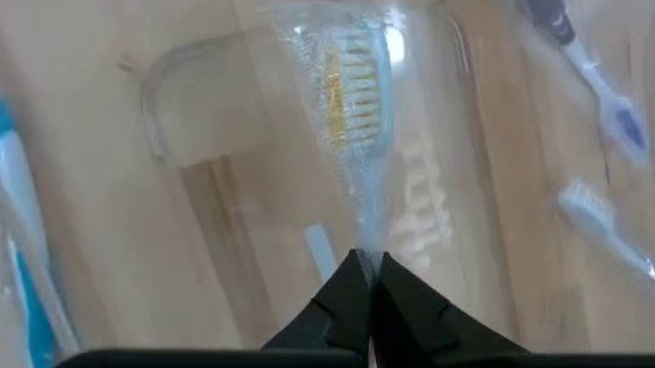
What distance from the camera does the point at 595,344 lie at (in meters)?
0.212

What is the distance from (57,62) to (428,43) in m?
0.159

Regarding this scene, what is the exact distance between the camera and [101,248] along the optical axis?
0.598 feet

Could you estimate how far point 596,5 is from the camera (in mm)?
189

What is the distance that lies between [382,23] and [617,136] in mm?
127

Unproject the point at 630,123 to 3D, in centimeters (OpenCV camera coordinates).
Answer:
(14.8, -2.9, 19.7)

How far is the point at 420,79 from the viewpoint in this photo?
18.6 cm

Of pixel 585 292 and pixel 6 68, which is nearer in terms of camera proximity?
pixel 6 68

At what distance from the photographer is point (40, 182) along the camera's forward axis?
0.580 ft

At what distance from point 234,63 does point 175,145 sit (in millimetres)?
44

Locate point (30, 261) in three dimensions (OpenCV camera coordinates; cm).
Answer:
(-13.2, 3.5, 17.9)

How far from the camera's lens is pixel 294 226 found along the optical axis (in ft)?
0.621

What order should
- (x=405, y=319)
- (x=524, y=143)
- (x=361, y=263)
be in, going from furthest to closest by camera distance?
1. (x=524, y=143)
2. (x=361, y=263)
3. (x=405, y=319)

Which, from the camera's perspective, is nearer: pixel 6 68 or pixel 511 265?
pixel 6 68

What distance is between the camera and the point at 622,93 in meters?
0.195

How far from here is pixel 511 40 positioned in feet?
0.613

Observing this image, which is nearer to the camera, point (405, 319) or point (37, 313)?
point (405, 319)

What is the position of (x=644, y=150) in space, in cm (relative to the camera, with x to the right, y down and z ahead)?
(15.7, -1.7, 20.0)

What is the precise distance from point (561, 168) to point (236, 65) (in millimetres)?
160

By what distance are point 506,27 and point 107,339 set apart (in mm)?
234

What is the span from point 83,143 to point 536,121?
20.5 centimetres

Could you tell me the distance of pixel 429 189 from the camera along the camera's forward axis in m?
0.193

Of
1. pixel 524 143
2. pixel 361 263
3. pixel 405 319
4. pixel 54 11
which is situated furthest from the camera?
pixel 524 143
